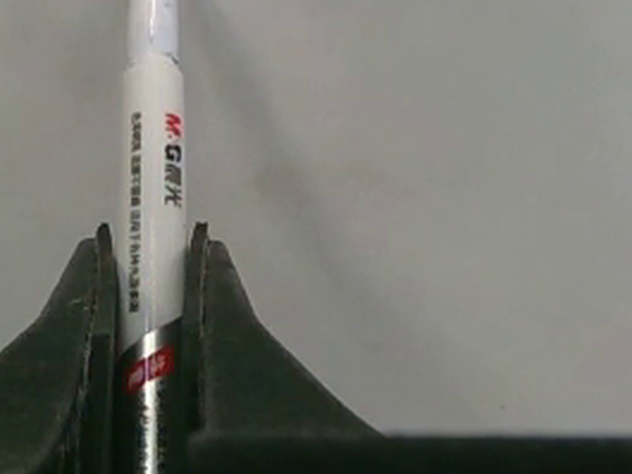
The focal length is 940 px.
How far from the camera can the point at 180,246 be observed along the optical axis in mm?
130

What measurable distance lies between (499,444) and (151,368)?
6.2cm

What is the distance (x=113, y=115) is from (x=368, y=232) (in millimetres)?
58

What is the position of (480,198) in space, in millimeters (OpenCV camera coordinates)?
(31, -8, 183)

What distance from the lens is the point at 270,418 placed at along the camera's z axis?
80 mm

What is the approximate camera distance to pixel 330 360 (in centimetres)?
22.7

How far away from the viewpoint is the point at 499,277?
19.6 cm

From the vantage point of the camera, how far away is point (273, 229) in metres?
0.20

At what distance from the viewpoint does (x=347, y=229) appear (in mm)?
197

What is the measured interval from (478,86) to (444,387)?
0.08 m

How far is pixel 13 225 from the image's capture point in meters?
0.22

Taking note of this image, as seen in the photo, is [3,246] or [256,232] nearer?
[256,232]

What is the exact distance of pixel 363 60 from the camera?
167mm

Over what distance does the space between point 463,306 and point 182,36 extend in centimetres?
8.2

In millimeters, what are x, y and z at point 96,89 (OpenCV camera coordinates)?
(-45, -30, 186)

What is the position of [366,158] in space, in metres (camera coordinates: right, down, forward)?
(0.009, -0.015, 0.183)

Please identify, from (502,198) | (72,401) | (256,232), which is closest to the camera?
(72,401)

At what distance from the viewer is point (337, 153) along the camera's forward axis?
18.3cm

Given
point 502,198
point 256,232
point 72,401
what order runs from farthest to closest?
point 256,232 → point 502,198 → point 72,401

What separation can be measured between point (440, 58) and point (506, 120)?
0.66 inches

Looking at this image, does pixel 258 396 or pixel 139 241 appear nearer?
pixel 258 396

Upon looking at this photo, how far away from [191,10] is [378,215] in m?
0.06

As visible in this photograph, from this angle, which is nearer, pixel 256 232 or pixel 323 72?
pixel 323 72
